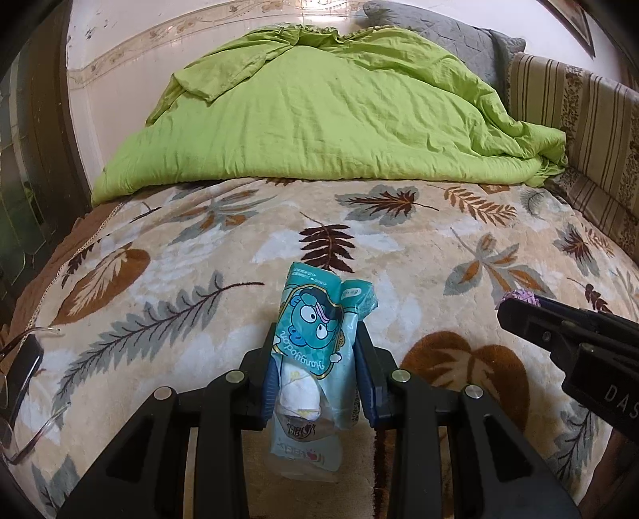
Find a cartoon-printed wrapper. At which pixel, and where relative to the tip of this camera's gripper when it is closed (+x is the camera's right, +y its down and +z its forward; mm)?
(316, 339), offset (-1, -2, -26)

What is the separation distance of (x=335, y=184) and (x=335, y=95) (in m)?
0.22

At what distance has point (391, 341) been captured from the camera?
6.75 inches

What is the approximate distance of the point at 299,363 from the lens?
0.09 metres

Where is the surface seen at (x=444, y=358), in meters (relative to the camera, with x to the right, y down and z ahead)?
(0.093, 0.068, 0.155)

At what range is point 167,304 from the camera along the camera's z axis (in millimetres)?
195

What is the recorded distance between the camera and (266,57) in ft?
1.31

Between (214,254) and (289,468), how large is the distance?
0.21m

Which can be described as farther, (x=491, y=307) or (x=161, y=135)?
(x=161, y=135)

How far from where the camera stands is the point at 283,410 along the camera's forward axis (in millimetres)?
85

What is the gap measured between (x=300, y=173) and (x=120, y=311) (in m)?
0.35

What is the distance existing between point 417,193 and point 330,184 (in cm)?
15.5

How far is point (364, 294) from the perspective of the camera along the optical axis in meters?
0.12

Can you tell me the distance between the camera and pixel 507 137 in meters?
0.45

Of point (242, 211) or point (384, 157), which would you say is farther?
point (384, 157)

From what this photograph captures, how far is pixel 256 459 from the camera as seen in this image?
0.10m

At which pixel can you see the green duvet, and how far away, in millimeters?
(320, 116), 408 millimeters

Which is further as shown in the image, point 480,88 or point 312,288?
point 480,88

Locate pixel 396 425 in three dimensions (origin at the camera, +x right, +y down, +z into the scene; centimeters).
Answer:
(2.5, 5.2, 6.5)
